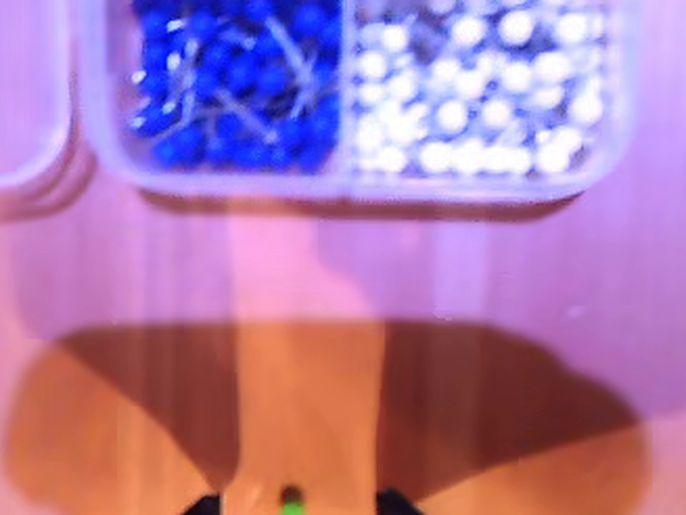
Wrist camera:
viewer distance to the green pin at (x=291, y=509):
13.6 centimetres
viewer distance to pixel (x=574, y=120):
11.8 centimetres
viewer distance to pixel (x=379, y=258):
13.1 centimetres
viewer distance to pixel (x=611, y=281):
13.0 centimetres
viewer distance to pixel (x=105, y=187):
13.3 centimetres
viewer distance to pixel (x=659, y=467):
13.2 centimetres
